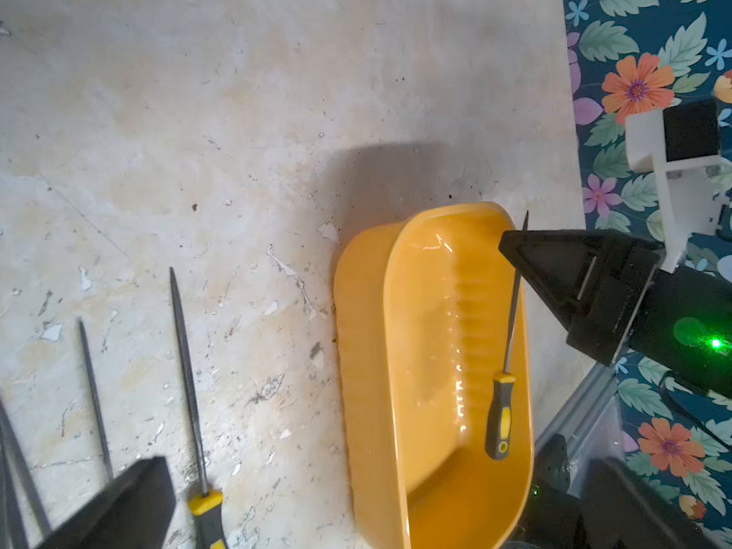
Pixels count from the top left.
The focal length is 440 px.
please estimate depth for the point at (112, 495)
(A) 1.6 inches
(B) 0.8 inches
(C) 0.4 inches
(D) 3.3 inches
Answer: D
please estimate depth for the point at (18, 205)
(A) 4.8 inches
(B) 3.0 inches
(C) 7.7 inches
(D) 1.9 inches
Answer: C
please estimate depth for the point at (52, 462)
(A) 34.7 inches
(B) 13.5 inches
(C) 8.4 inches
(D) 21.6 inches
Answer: C
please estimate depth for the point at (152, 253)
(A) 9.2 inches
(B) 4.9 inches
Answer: A
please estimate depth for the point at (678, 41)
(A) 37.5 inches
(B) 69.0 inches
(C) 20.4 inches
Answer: C
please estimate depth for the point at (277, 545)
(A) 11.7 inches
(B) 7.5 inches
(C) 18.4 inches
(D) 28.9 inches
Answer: A
